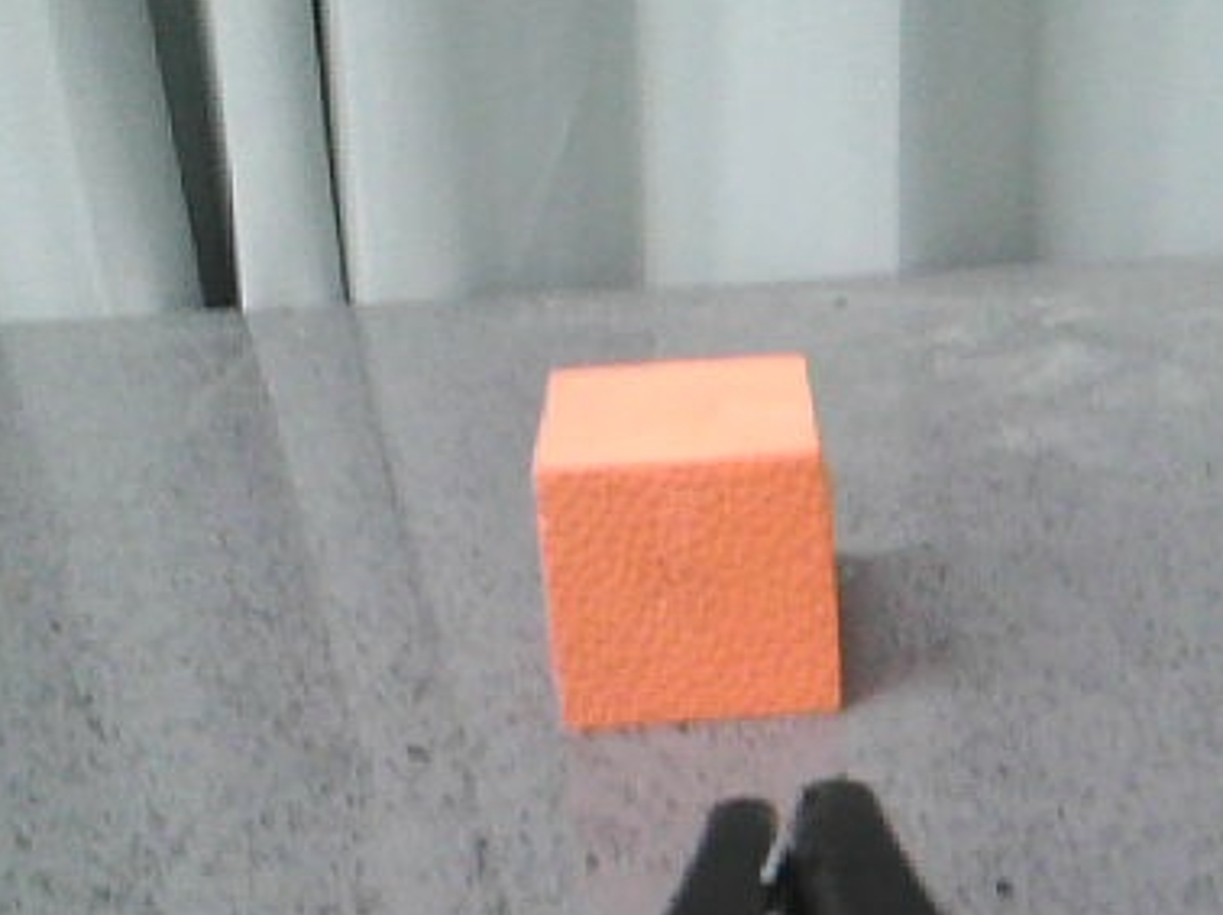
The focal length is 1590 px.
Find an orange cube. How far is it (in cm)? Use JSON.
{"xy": [684, 489], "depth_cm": 31.5}
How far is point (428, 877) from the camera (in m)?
0.290
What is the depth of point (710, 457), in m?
0.315
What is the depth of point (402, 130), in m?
0.632
